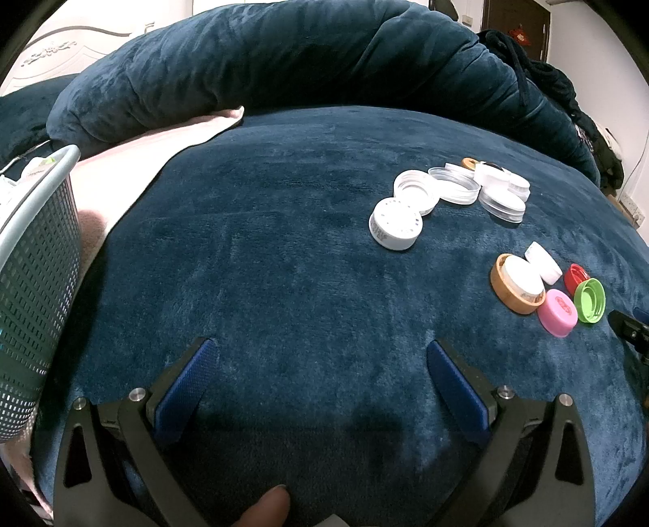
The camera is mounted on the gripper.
Does moving the wooden-rimmed lid near [516, 288] a short way to the right in the image take it farther from the white perforated lid near [395, 223]?
[a] no
[b] yes
Answer:
[b]
If a laser pointer held at the white perforated lid near [395, 223] put its dot on the wooden-rimmed lid near [516, 288], in which direction across the image was it shining, left or right?
[a] left
[b] right
Answer:
[b]
